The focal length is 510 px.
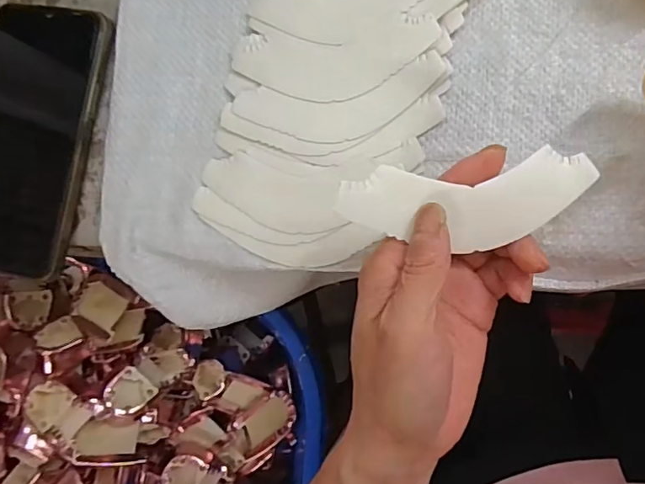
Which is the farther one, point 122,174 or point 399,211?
point 122,174

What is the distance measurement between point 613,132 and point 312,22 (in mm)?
174

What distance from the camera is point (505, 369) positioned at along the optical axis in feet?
1.417

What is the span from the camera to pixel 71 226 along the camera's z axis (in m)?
0.329

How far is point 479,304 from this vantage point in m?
0.240

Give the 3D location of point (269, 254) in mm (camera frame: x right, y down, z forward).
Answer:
(-28, 6, 294)

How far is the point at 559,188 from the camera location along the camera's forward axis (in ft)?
0.701

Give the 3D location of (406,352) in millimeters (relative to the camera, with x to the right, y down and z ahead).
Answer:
(33, 42, 197)

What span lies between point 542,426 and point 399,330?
0.299 meters

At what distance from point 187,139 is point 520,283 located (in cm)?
20.4

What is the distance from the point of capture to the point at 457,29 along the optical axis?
0.266 m

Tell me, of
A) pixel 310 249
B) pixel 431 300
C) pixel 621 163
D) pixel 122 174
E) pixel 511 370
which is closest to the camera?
pixel 431 300

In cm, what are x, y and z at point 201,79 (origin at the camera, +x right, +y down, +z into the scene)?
(-7.0, -9.7, 31.1)

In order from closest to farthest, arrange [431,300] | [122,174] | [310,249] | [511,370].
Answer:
[431,300] < [310,249] < [122,174] < [511,370]

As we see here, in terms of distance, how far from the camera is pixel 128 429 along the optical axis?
1.351ft

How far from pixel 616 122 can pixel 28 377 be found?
1.386ft

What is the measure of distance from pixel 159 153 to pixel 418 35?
0.536 ft

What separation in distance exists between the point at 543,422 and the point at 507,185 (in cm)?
29.3

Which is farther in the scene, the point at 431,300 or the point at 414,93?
the point at 414,93

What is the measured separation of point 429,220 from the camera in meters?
0.207

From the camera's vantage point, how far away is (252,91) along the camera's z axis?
11.61 inches

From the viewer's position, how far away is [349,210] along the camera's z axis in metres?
0.211
